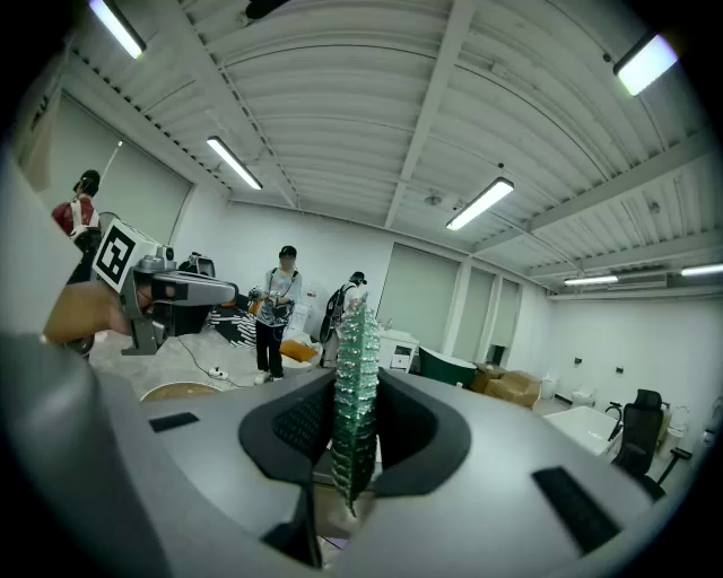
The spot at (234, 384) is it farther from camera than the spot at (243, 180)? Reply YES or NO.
NO.
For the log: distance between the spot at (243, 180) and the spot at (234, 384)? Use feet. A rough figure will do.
12 ft.
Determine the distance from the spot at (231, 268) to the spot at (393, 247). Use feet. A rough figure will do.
12 ft.
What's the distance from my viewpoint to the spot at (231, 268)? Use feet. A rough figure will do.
11 ft.
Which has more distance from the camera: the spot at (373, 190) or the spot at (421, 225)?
The spot at (421, 225).
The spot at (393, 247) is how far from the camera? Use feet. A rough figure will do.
12 ft.
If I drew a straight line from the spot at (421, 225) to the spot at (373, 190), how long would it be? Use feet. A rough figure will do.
4 ft.
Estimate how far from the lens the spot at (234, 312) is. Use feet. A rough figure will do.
9 ft.
